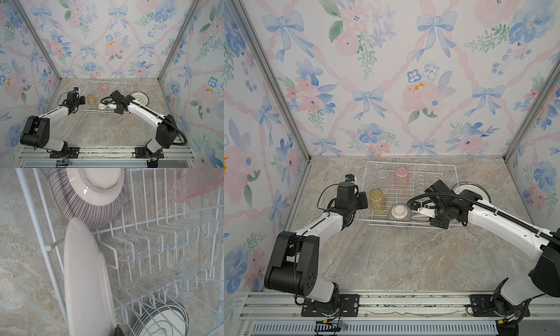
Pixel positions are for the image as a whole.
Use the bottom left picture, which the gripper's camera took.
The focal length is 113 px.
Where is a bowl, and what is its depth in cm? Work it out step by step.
Position in the image: (87, 202)
Edges: (52, 198), (124, 198)
Size in the image = 124 - 52 = 72 px
Real size: about 8.9 cm
Depth = focal length * real size / size in the image = 113 * 8.9 / 72 = 14.0 cm
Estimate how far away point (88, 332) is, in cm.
6.5
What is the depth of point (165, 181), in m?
0.242
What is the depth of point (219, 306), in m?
0.453
